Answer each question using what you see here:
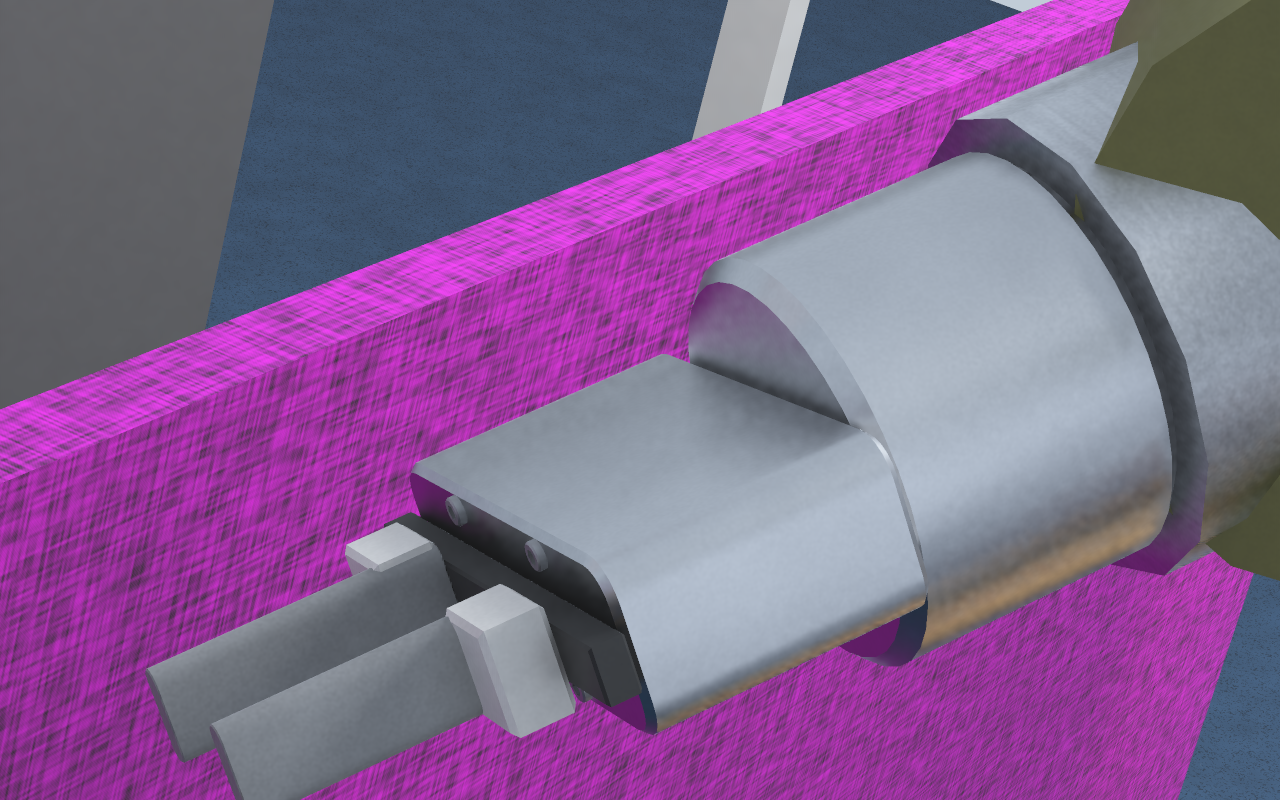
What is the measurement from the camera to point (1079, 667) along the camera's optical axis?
1492 millimetres

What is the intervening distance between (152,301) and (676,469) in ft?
5.929

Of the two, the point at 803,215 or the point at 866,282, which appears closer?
the point at 866,282

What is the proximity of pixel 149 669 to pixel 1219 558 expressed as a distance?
1.156m

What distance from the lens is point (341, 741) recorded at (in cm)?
53.4

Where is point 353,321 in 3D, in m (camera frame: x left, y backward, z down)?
(0.061, -0.773, -0.017)

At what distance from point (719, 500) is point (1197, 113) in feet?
0.326

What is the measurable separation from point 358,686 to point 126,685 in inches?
8.24

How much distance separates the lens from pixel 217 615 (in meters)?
0.758

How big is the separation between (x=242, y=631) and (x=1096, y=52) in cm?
66.6

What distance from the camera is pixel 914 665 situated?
1.262 metres

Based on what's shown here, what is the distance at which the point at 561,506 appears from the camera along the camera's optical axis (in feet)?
1.806

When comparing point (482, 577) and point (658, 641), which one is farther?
point (482, 577)

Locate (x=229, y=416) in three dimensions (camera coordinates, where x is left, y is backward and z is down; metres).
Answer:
(0.083, -0.729, 0.003)

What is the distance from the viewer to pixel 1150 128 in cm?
56.2

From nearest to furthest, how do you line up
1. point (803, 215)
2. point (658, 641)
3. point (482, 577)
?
point (658, 641) < point (482, 577) < point (803, 215)

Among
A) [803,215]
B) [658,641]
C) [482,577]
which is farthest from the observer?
[803,215]

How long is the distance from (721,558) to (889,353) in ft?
0.149

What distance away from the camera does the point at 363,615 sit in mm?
569

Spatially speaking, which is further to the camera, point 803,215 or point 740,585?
point 803,215

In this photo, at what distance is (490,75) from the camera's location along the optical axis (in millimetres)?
4737

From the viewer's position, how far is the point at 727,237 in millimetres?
941

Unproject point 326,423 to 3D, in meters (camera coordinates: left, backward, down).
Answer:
(0.067, -0.770, 0.005)
